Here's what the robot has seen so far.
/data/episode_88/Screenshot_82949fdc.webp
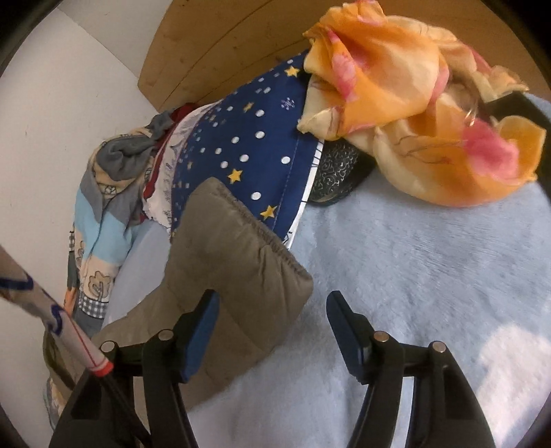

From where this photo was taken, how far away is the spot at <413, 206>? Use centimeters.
About 13.6cm from the camera.
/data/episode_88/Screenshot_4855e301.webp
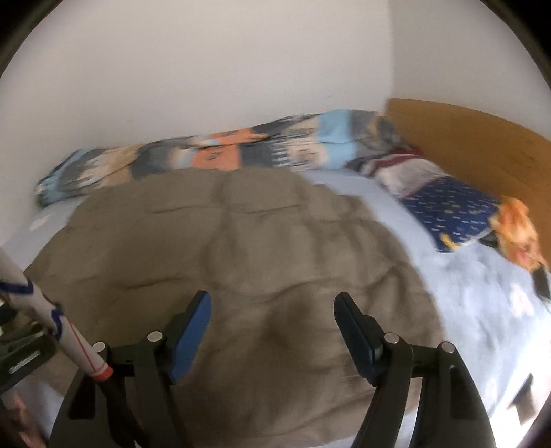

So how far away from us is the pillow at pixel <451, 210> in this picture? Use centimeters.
Approximately 39.9cm.
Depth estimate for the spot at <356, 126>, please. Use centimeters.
Depth: 67.1cm.
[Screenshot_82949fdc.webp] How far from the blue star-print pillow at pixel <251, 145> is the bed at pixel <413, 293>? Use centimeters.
It comes to 17.4cm.
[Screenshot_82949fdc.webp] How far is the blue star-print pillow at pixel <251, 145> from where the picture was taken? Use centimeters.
The depth is 17.6cm.
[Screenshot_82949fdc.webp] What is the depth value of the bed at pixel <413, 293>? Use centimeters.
Estimated at 10.9cm.
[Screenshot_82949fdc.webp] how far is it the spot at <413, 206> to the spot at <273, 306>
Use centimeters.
I get 12.7cm.
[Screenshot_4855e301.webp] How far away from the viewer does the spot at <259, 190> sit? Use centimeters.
Roughly 23.0cm.
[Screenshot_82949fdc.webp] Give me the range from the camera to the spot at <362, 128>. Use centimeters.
Close to 13.5cm.
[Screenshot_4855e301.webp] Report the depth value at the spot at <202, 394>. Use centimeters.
Estimated at 9.3cm.
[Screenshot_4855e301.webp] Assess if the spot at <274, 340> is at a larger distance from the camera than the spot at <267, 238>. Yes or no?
no
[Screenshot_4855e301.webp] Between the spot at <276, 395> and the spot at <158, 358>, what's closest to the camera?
The spot at <158, 358> is nearer the lens.
